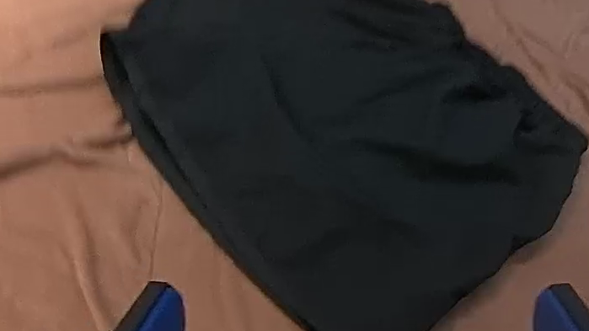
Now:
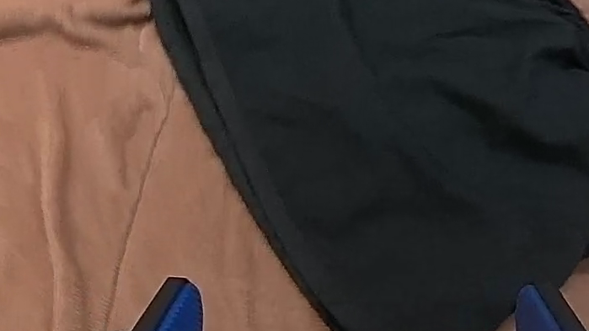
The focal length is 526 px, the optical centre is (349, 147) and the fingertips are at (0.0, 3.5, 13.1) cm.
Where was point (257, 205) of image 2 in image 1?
[239, 257]
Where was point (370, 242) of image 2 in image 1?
[328, 266]
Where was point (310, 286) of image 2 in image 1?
[289, 306]
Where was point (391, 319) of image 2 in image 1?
[358, 320]
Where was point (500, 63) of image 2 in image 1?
[414, 112]
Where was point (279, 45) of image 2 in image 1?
[234, 137]
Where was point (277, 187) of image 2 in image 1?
[252, 241]
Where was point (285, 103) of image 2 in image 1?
[248, 179]
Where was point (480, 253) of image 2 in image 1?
[419, 259]
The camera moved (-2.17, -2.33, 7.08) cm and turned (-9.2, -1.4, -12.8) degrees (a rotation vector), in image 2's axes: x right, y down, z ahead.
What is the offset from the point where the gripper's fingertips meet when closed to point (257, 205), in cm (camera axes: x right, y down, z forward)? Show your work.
In image 1: (239, 257)
Lens distortion: small
Corrected for the turn = (239, 257) rotated by (9.2, 1.4, 12.8) degrees = (242, 146)
Disparity in y = 146 - 205 = -59 px
Pixels from centre = 146 - 147 = -1 px
Depth = (focal length * move down - pixels from centre * move ahead) / disparity = (526 * (-2.33) - (-1) * 7.08) / (-59) = (-1225.58 - (-7.08)) / (-59) = -1218.5 / (-59) = 20.7 cm
Right of the camera = (x - centre x) * depth / focal length = (257 - 349) * 20.7 / 526 = -3.6 cm
Down from the camera = (y - centre y) * depth / focal length = (205 - 147) * 20.7 / 526 = 2.3 cm
Offset = (right, down, depth) - fingertips = (-3.6, 2.3, 20.7) - (0.0, 3.5, 13.1) = (-3.6, -1.2, 7.6) cm
If I closed now, would that point be between the fingertips? no
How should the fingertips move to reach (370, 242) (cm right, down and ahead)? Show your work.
In image 1: (328, 266)
Lens distortion: small
Corrected for the turn = (328, 266) rotated by (9.2, 1.4, 12.8) degrees = (325, 174)
Disparity in y = 174 - 242 = -68 px
Pixels from centre = 174 - 147 = 27 px
Depth = (focal length * move down - pixels from centre * move ahead) / disparity = (526 * (-2.33) - 27 * 7.08) / (-68) = (-1225.58 - 191.16) / (-68) = -1416.74 / (-68) = 20.8 cm
Right of the camera = (x - centre x) * depth / focal length = (370 - 349) * 20.8 / 526 = 0.8 cm
Down from the camera = (y - centre y) * depth / focal length = (242 - 147) * 20.8 / 526 = 3.8 cm
Offset = (right, down, depth) - fingertips = (0.8, 3.8, 20.8) - (0.0, 3.5, 13.1) = (0.8, 0.3, 7.7) cm
If I closed now, would that point be between the fingertips? no
